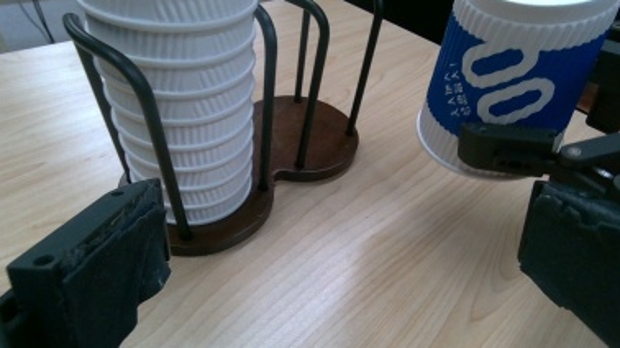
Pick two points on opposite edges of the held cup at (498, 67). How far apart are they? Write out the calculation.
Real size: about 6.3 cm
Edges: (440, 49), (579, 93)
Size in the image = sqrt((579 - 440)^2 + (93 - 49)^2) = 146 px
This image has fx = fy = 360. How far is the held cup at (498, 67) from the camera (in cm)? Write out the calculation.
Depth = focal length * real size / size in the image = 360 * 6.3 / 146 = 15.5 cm
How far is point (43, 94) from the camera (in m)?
0.322
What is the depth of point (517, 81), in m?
0.149
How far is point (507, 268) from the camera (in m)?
0.249
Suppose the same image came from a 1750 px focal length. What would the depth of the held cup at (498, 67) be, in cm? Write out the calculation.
Depth = focal length * real size / size in the image = 1750 * 6.3 / 146 = 75.5 cm
